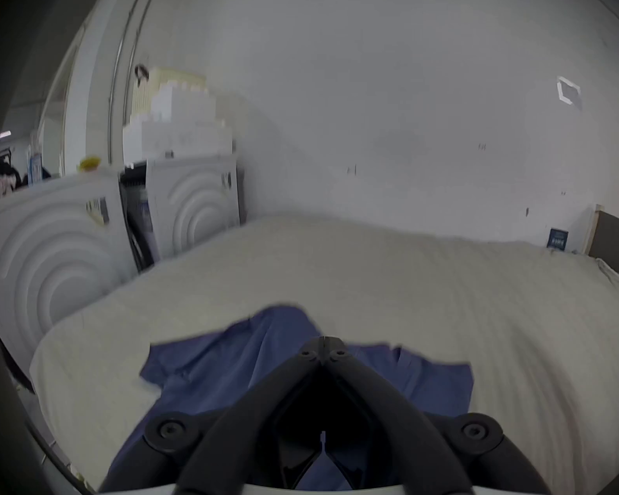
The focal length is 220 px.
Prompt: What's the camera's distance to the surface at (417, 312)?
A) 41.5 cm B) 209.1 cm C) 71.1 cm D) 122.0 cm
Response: A

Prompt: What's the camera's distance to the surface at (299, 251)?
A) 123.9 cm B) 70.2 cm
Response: B

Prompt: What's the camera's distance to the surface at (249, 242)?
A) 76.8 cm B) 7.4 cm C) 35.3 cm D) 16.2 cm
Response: A

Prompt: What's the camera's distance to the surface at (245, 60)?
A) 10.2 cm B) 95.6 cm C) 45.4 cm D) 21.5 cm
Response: B

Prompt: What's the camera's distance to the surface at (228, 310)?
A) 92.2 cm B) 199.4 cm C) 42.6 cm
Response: C

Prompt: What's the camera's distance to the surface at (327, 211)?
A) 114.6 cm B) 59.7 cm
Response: A

